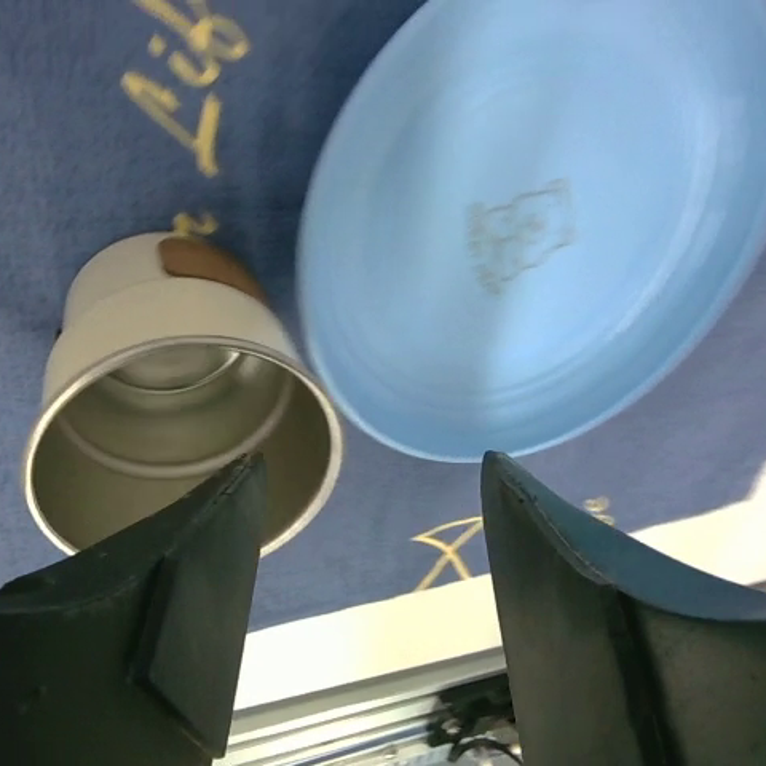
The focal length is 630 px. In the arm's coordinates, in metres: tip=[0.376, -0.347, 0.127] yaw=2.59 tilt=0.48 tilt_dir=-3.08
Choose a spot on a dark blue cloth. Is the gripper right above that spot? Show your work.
Dark blue cloth: at (48, 166)
Where the gripper would land: (340, 414)
Offset right in the image ≈ -0.059 m
Offset up in the image ≈ 0.053 m
Image right, in the arm's axes = (cos(yaw), sin(yaw)) = (cos(2.59), sin(2.59)) = (-0.852, 0.524)
Image up, in the arm's axes = (-sin(yaw), cos(yaw)) = (-0.524, -0.852)
Move = offset right × image right + offset up × image up = -0.059 × (-0.852, 0.524) + 0.053 × (-0.524, -0.852) = (0.022, -0.076) m
New position = tip + move = (0.376, -0.347) + (0.022, -0.076) = (0.398, -0.423) m
Distance to move = √(0.022² + (-0.076)²) = 0.079 m
Lined up (within 0.02 m)? 0.079 ≥ 0.02, so no
